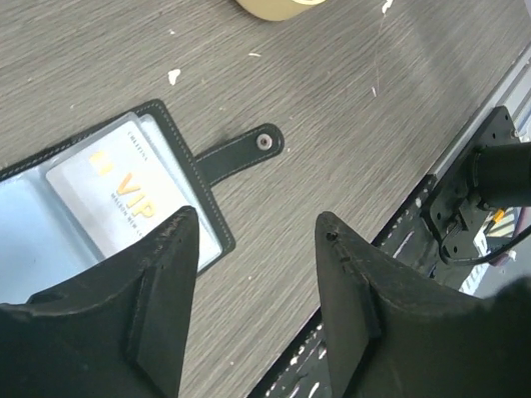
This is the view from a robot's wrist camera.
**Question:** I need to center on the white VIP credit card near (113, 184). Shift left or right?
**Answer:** Left.

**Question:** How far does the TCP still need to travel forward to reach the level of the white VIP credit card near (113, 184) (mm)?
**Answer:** 56 millimeters.

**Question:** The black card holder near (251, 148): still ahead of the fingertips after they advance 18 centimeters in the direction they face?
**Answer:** No.

